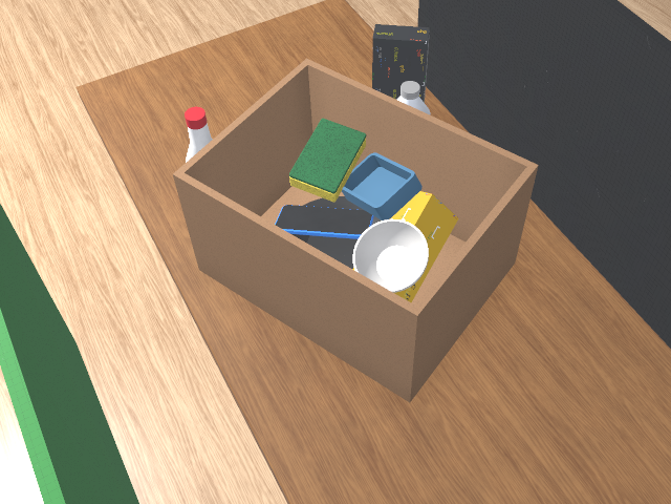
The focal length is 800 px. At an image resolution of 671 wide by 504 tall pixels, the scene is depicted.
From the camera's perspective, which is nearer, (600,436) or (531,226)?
(600,436)

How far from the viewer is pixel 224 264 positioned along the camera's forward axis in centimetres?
120.0

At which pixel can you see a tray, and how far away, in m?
[381, 186], 1.188 m

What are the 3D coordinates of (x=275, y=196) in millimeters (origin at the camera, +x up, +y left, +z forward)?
(92, 101, 1348)

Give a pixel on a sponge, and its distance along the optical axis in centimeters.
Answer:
(327, 160), 118.0 centimeters

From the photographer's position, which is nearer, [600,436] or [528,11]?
[600,436]

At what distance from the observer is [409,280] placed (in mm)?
1079

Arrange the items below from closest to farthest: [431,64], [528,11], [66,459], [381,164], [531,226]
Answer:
1. [66,459]
2. [381,164]
3. [531,226]
4. [528,11]
5. [431,64]

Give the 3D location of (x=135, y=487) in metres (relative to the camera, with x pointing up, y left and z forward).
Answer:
(-0.548, 0.465, 1.873)

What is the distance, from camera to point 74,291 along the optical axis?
222.5 centimetres

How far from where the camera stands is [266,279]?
114.5cm

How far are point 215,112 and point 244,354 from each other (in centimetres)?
52.9

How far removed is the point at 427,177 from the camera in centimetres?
124.3

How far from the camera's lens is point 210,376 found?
2047mm

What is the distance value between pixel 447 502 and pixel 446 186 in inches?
18.28

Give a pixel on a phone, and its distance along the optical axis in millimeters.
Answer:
[324, 221], 1237 millimeters

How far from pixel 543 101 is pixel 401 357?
750 mm

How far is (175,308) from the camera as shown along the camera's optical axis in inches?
85.81

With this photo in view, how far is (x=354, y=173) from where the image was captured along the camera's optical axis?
1.21 metres

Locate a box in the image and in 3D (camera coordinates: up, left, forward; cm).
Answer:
(399, 58), at (32.6, -10.9, 135.5)

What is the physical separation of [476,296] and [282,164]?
0.39 m
